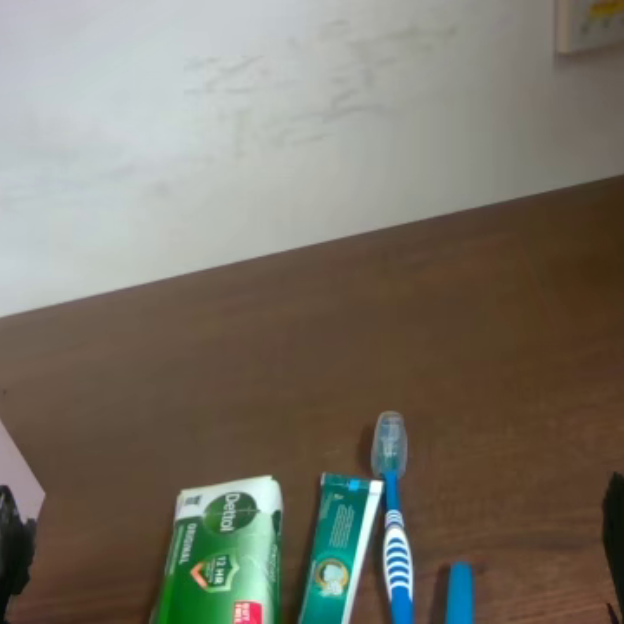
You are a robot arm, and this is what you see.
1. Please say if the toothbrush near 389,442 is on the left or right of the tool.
right
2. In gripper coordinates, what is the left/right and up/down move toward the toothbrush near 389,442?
The sideways and vertical offset from the gripper's axis to the toothbrush near 389,442 is 5.4 centimetres right and 12.5 centimetres down.
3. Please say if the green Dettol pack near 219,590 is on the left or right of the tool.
left
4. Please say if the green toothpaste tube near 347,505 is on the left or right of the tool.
right
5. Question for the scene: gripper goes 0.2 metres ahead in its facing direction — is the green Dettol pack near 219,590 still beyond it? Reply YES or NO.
NO
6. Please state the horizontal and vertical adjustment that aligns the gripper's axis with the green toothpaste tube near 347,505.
You'd move 2.9 centimetres right and 14.2 centimetres down.
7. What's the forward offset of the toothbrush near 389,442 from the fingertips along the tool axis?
18.1 centimetres from the fingertips.
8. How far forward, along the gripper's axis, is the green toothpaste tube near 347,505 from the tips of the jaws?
About 15.1 centimetres.
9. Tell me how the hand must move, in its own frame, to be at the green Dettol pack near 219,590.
Move 3.1 centimetres left, 14.0 centimetres down and 9.8 centimetres forward.
